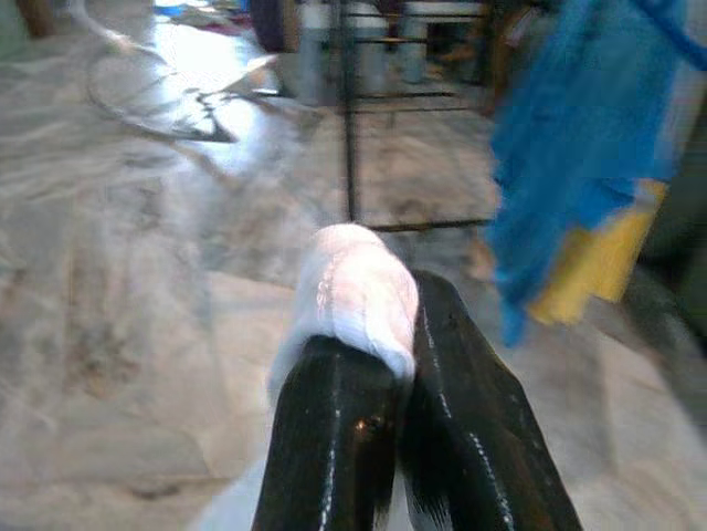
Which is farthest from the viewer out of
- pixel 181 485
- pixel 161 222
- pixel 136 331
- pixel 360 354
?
pixel 161 222

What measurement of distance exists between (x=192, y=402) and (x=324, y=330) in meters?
0.898

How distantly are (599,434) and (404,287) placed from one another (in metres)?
0.963

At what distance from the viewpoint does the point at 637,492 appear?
2.610ft

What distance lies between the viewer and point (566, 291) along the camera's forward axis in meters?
0.671

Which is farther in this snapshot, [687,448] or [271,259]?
[271,259]

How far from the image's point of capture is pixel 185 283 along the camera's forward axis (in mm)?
1061

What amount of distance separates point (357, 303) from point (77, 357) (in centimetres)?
104.6

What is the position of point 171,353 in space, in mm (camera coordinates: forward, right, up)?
(931, -386, -185)

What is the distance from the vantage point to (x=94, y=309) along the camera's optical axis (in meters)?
0.999

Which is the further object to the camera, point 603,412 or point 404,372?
point 603,412

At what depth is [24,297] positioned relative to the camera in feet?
3.333

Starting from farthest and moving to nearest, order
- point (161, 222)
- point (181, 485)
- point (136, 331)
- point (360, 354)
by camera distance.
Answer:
point (161, 222) > point (136, 331) > point (181, 485) > point (360, 354)

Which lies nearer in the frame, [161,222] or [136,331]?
[136,331]

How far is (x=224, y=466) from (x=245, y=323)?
0.301 meters

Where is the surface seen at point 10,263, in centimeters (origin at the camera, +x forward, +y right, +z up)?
(108.1, -84.0, 0.2)

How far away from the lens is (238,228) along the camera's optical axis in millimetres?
1205

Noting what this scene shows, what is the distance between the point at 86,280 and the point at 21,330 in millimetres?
164

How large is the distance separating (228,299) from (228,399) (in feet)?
0.823

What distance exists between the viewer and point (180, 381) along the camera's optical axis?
35.13 inches

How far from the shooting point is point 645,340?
1002 millimetres

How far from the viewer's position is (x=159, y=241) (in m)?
1.155

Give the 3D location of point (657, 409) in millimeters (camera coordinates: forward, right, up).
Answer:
(890, 602, -291)
